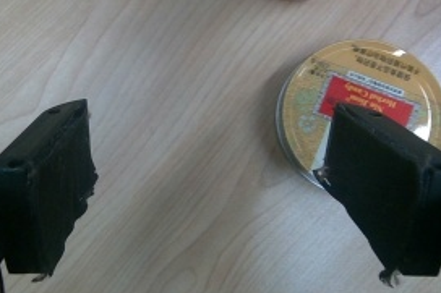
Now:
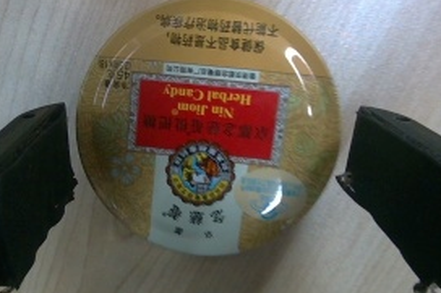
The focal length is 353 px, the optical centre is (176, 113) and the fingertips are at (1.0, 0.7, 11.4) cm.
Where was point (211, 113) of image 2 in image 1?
[369, 106]
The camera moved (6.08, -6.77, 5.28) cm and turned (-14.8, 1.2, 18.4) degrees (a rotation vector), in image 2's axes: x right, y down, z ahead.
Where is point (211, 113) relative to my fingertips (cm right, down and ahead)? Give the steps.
Match in image 1: (369, 106)
Lens distortion: small
With the camera's turn undone = (369, 106) rotated by (14.8, -1.2, -18.4) degrees = (344, -50)
Parallax in y = -50 - 113 = -163 px
Pixels from centre = -50 - 113 = -163 px
Depth = (focal length * move down - pixels from centre * move ahead) / parallax = (353 * (-6.77) - (-163) * 5.28) / (-163) = (-2389.81 - (-860.64)) / (-163) = -1529.17 / (-163) = 9.4 cm
Right of the camera = (x - centre x) * depth / focal length = (211 - 176) * 9.4 / 353 = 0.9 cm
Down from the camera = (y - centre y) * depth / focal length = (113 - 113) * 9.4 / 353 = 0.0 cm
Offset = (right, down, depth) - fingertips = (0.9, 0.0, 9.4) - (1.0, 0.7, 11.4) = (-0.1, -0.7, -2.0) cm
Would the fingertips close on that exact spot? maybe
